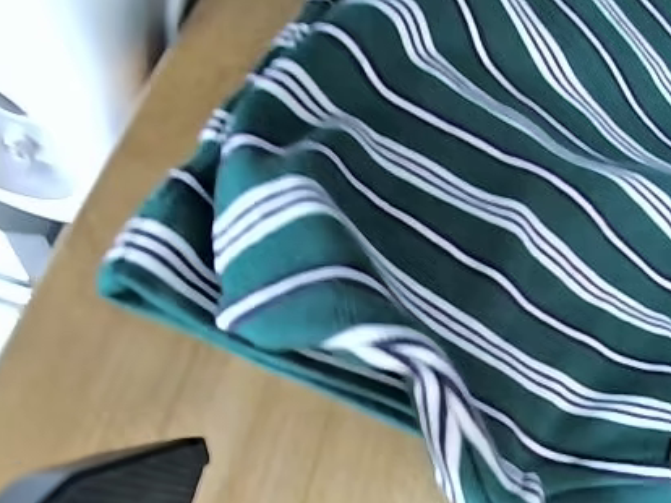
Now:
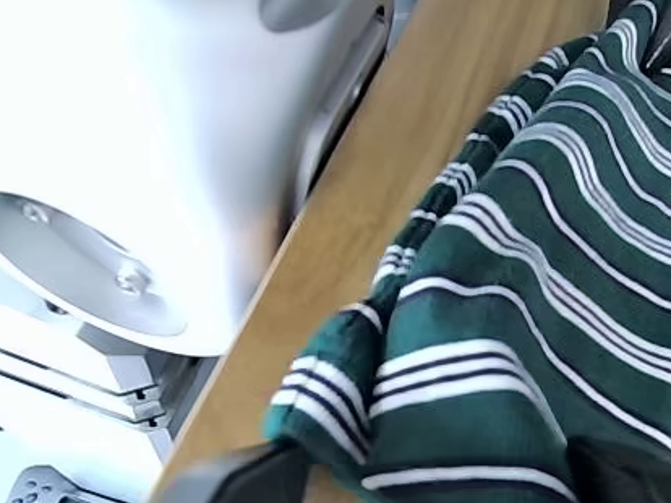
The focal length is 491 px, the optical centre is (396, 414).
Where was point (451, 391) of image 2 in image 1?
[310, 210]
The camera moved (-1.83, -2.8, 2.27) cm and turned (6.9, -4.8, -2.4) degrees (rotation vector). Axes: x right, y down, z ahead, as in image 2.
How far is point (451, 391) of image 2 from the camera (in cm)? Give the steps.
Match in image 1: (310, 210)
Lens distortion: small
With the camera's turn undone = (310, 210) rotated by (-6.9, 4.8, 2.4) degrees = (361, 276)
Parallax in y = 276 - 391 = -115 px
Pixels from centre = 276 - 414 = -138 px
Depth = (focal length * move down - pixels from centre * move ahead) / parallax = (491 * (-2.8) - (-138) * 2.27) / (-115) = (-1374.8 - (-313.26)) / (-115) = -1061.54 / (-115) = 9.2 cm
